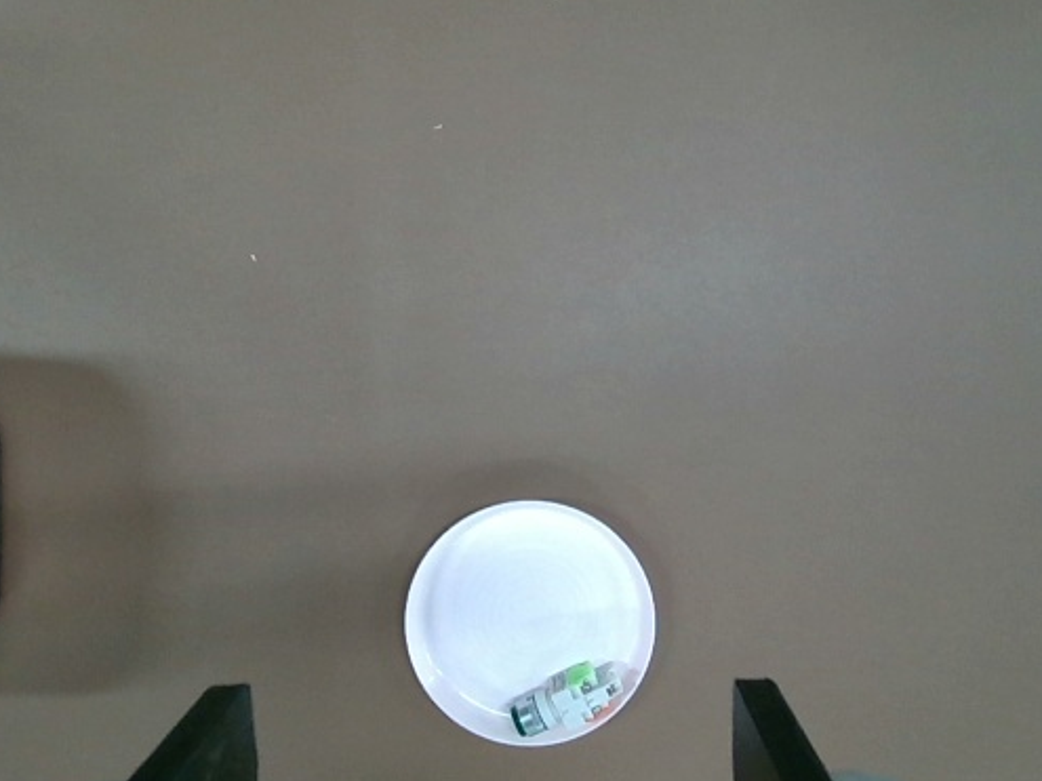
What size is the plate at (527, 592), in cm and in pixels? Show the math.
Real span ~ 18.4 cm
Opposite edges: (405, 624), (653, 624)
Apparent span = 653 - 405 = 248 px
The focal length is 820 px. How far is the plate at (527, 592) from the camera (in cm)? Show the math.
Distance = focal length * real span / apparent span = 820 * 18.4 / 248 = 60.8 cm
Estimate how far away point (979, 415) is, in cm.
60.8
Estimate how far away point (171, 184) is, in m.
0.601
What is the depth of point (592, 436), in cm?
61.0
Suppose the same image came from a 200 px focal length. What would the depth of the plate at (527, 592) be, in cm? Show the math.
Distance = focal length * real span / apparent span = 200 * 18.4 / 248 = 14.8 cm
